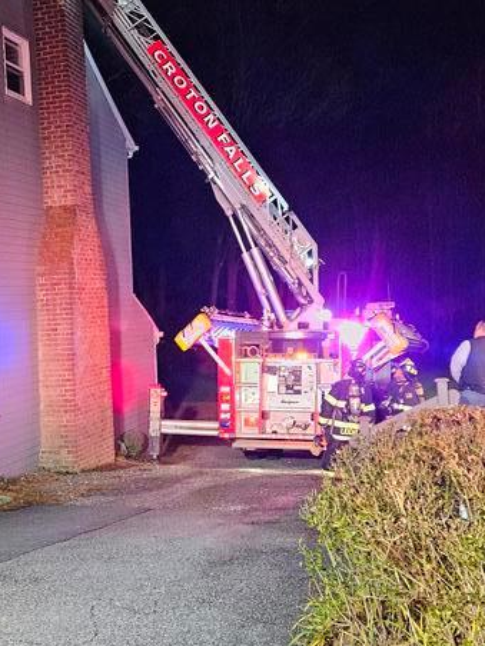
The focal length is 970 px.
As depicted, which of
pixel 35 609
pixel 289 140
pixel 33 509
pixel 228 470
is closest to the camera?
pixel 35 609

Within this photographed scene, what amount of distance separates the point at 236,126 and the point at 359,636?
90.5 feet

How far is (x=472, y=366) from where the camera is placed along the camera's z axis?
12758 millimetres

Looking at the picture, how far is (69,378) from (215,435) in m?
2.84

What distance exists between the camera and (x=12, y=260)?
547 inches

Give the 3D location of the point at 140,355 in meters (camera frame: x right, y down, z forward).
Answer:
(-1.98, 0.62, 18.76)

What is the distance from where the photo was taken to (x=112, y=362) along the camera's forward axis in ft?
56.8

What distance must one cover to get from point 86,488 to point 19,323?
2.64 m

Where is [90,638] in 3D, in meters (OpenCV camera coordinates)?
(-0.96, 1.98, 6.09)

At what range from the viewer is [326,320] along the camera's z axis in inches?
641

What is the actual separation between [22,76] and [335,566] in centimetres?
1103

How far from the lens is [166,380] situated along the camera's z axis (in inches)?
1171

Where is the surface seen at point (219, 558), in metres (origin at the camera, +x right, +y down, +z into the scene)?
(-0.20, 1.97, 8.19)

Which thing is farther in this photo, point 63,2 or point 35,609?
point 63,2

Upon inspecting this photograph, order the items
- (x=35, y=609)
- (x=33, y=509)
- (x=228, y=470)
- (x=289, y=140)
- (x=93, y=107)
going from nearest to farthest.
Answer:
(x=35, y=609), (x=33, y=509), (x=228, y=470), (x=93, y=107), (x=289, y=140)

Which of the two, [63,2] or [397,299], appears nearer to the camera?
[63,2]

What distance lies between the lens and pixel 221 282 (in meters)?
32.6

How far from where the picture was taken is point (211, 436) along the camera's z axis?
16708 millimetres

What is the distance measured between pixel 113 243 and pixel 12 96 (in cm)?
486

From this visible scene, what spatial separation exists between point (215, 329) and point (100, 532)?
6469mm

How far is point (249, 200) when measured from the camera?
1585 cm

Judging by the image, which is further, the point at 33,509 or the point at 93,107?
the point at 93,107

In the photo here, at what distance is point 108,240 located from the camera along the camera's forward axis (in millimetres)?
17981
